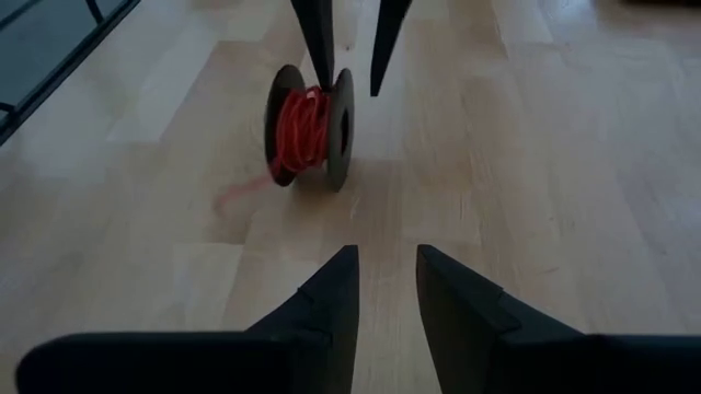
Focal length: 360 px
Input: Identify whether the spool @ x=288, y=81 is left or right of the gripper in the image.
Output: Left.
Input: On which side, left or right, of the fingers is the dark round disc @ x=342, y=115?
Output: Left.
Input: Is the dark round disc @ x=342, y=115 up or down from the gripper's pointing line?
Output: Up.
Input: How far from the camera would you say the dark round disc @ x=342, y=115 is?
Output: Around 199 mm.
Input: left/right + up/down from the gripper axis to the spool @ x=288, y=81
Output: Left: 46 mm and up: 48 mm.
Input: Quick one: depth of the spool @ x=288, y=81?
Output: Around 192 mm.
